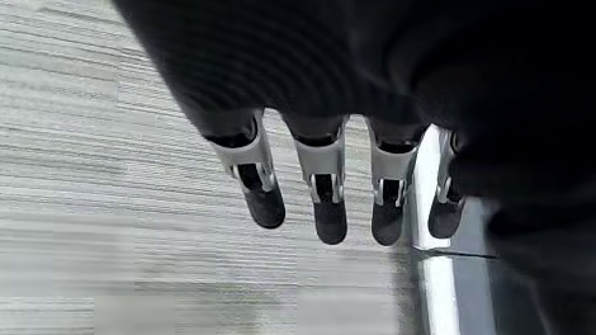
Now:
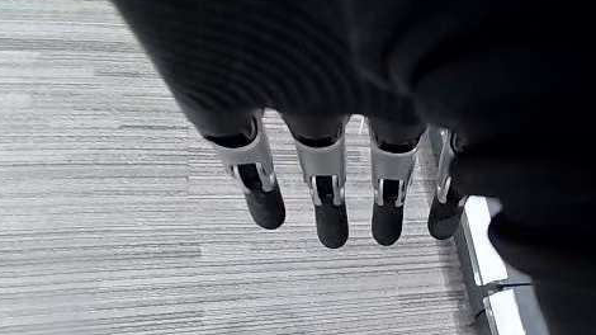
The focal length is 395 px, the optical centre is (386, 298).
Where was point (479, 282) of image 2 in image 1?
[420, 247]
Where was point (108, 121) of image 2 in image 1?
[27, 1]
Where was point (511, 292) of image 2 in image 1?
[449, 260]
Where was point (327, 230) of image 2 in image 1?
on the gripper
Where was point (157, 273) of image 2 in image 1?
[70, 186]
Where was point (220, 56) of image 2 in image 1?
on the gripper
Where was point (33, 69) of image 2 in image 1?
out of view
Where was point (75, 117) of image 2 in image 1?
out of view
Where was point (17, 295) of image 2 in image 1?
out of view
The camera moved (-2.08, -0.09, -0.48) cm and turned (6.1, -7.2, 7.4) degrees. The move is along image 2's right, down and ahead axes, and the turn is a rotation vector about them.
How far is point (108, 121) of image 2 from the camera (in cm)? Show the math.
Same point in image 1: (27, 1)
Lens distortion: too large to triangulate
Depth by eye: about 62.2 cm
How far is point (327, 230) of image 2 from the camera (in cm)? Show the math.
Same point in image 1: it moves with the camera, so can't triangulate
Depth by eye: about 20.4 cm
